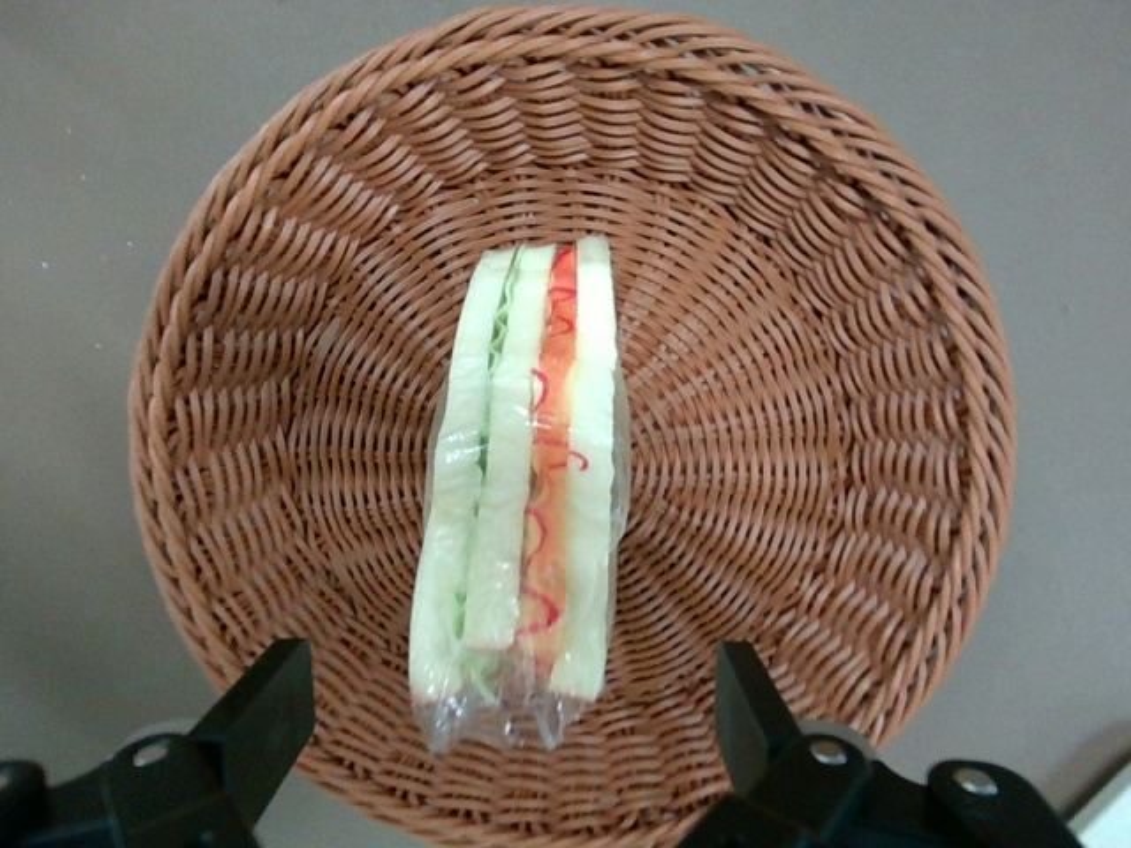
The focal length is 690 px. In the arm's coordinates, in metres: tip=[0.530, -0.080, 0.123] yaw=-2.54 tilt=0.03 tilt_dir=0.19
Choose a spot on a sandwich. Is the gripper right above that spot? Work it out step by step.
Sandwich: at (522, 479)
Going straight down, the gripper lands at: (519, 652)
Error right in the picture: about -0.001 m
Error up in the picture: about 0.038 m
Picture right, in the arm's axes = (cos(yaw), sin(yaw)) = (cos(-2.54), sin(-2.54)) = (-0.824, -0.566)
Picture up, in the arm's axes = (-sin(yaw), cos(yaw)) = (0.566, -0.824)
Move = error right * picture right + error up * picture up = -0.001 * (-0.824, -0.566) + 0.038 * (0.566, -0.824) = (0.022, -0.031) m
Target = tip + move = (0.530, -0.080) + (0.022, -0.031) = (0.552, -0.111) m
Length of the move = sqrt(0.022^2 + (-0.031)^2) = 0.038 m
Lined up (within 0.02 m)? 0.038 >= 0.02, so no
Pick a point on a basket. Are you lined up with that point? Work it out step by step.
Basket: at (849, 444)
Going straight down, the gripper lands at: (519, 652)
Error right in the picture: about 0.119 m
Error up in the picture: about 0.031 m
Picture right, in the arm's axes = (cos(yaw), sin(yaw)) = (cos(-2.54), sin(-2.54)) = (-0.824, -0.566)
Picture up, in the arm's axes = (-sin(yaw), cos(yaw)) = (0.566, -0.824)
Move = error right * picture right + error up * picture up = 0.119 * (-0.824, -0.566) + 0.031 * (0.566, -0.824) = (-0.081, -0.093) m
Target = tip + move = (0.530, -0.080) + (-0.081, -0.093) = (0.449, -0.173) m
Length of the move = sqrt((-0.081)^2 + (-0.093)^2) = 0.123 m
Lined up (within 0.02 m)? 0.123 >= 0.02, so no
